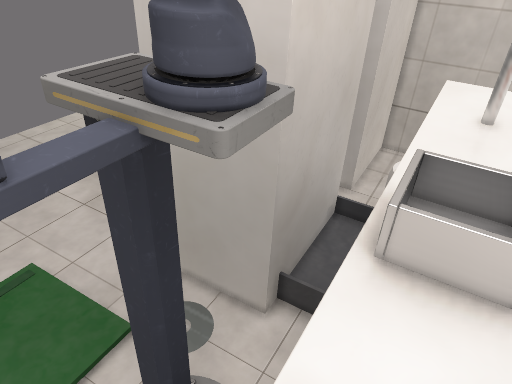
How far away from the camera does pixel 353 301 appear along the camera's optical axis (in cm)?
35.9

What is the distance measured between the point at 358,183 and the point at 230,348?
1.277m

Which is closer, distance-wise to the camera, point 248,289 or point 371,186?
point 248,289

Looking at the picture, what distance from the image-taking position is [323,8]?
97.8 centimetres

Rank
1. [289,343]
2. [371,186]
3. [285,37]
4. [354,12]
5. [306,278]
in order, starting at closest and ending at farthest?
[285,37]
[354,12]
[289,343]
[306,278]
[371,186]

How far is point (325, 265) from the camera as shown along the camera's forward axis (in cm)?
155.9

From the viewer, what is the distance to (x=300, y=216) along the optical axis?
1.387m

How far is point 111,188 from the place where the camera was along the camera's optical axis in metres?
0.522

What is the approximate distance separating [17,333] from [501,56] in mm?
2531

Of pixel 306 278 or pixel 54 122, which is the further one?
pixel 54 122

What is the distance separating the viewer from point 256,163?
1.079 m

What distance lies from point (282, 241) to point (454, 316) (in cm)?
95.0

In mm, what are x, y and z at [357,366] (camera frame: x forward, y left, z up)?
(303, -81, -139)

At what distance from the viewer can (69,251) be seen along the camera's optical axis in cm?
161.1

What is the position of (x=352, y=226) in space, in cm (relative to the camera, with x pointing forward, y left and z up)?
(178.6, -45.4, -16.2)

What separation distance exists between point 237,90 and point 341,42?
0.943 meters

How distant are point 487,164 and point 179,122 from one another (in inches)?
20.06

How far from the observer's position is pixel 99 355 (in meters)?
1.188

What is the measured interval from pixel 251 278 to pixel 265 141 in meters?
0.535

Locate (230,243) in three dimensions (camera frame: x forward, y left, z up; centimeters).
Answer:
(130.0, 8.7, -17.7)

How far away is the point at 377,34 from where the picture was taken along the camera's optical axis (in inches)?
66.44

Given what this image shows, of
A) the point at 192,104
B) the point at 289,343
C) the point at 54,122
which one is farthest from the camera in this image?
the point at 54,122

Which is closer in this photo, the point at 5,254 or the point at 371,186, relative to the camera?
the point at 5,254
